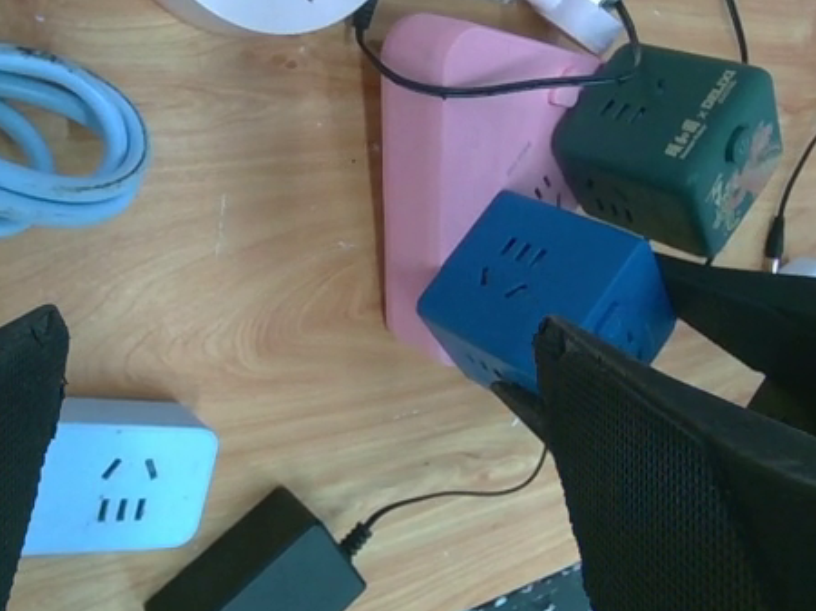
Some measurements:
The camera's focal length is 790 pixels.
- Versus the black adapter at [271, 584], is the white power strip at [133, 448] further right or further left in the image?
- left
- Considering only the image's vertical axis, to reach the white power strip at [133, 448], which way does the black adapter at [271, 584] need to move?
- up
